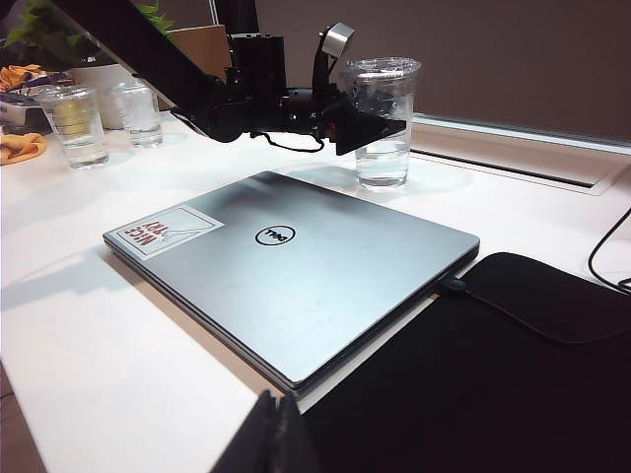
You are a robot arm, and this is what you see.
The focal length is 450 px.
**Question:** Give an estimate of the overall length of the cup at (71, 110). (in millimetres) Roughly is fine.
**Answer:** About 130 millimeters.

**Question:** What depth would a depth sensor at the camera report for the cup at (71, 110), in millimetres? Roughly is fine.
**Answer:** Its depth is about 703 millimeters.

